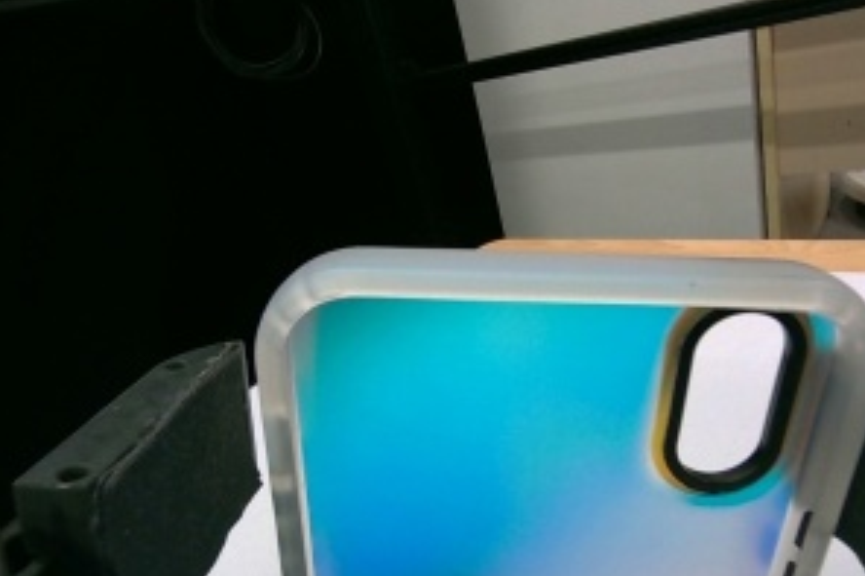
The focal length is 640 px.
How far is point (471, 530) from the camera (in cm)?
8.9
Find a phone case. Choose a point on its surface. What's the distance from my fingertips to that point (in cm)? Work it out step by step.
Where the fingertips would meet: pixel (512, 377), depth ≈ 11.2 cm
Phone case: pixel (512, 542), depth ≈ 9.0 cm
Forward = object depth − fingertip depth = 9.0 − 11.2 = -2.2 cm
Right of the fingertips ≈ -0.2 cm
Down from the fingertips ≈ 2.2 cm
Distance = √(forward² + right² + down²) = √((-2.2)² + (-0.2)² + 2.2²) = 3.1 cm
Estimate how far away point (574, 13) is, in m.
1.428
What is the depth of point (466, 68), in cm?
134.5
